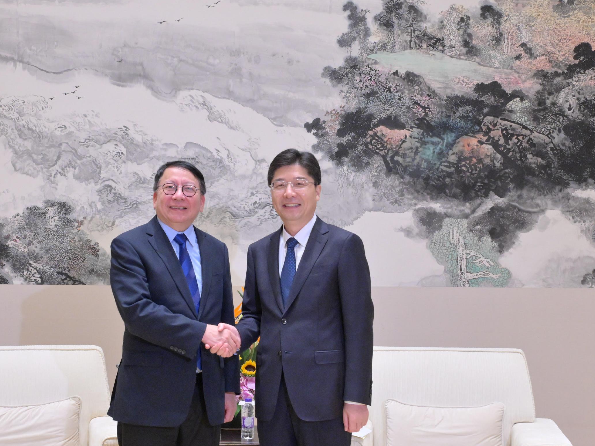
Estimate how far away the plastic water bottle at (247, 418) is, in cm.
374.4
